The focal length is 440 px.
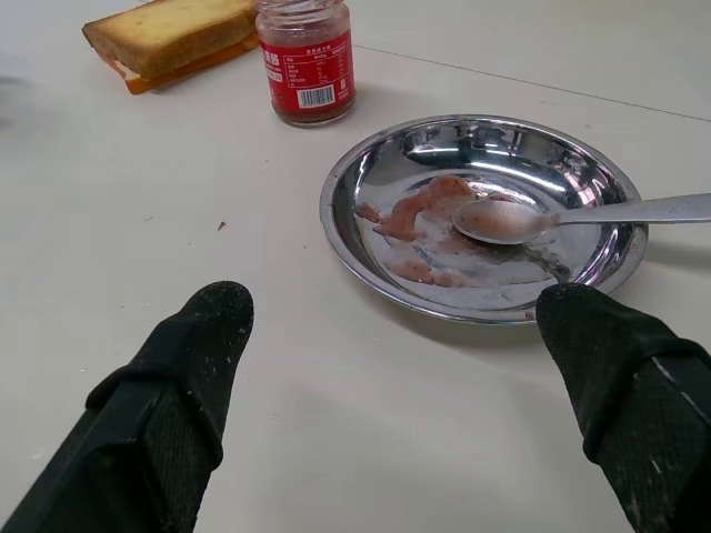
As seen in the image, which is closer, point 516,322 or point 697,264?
point 516,322

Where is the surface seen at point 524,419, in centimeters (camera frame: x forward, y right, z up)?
(15.2, 6.1, -5.3)

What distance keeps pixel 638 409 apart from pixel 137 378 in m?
0.077

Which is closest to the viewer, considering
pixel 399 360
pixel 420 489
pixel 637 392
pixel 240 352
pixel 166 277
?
pixel 637 392

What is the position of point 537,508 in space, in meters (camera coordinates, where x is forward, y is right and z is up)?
(0.132, 0.057, -0.073)

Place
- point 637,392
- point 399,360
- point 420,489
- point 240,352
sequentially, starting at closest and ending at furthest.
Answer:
1. point 637,392
2. point 240,352
3. point 420,489
4. point 399,360

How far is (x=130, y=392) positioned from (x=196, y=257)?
0.531ft

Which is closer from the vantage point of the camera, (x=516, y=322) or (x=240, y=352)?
(x=240, y=352)

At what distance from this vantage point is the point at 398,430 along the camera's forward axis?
15.3 cm

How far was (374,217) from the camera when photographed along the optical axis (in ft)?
0.722

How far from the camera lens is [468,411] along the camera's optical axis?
0.156 meters

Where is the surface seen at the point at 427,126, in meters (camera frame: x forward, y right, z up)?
(0.243, 0.043, 0.079)

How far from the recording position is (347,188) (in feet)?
0.711

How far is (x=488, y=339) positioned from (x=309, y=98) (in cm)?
18.2

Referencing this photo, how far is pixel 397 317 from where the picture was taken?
186mm

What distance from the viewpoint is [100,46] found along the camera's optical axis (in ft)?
1.185

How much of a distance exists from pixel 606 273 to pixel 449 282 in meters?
0.061

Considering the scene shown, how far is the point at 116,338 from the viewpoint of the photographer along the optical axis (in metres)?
0.188

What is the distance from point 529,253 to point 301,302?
0.344 ft

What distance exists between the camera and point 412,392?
162mm

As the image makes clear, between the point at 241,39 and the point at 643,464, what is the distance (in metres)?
0.398

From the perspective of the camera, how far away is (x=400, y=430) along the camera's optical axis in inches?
6.02

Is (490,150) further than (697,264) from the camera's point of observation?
Yes
